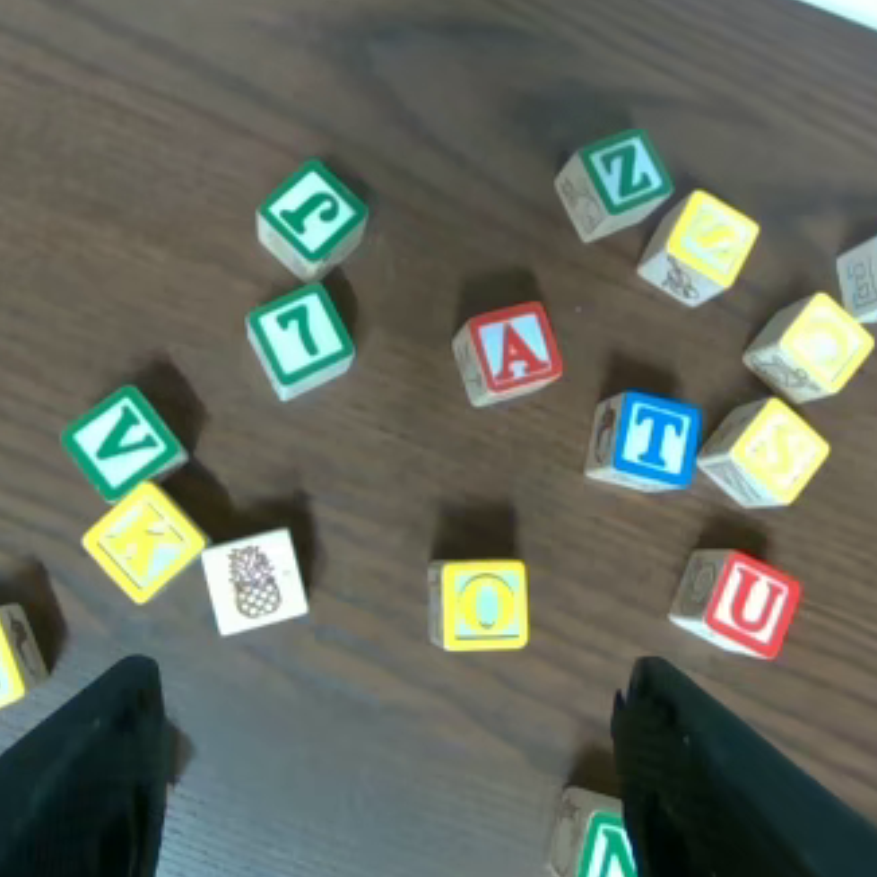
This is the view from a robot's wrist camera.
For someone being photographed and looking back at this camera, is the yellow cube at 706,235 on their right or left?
left
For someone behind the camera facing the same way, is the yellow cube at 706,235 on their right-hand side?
yes
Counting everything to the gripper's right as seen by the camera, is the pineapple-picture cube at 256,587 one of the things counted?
no
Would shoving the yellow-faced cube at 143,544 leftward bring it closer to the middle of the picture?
no
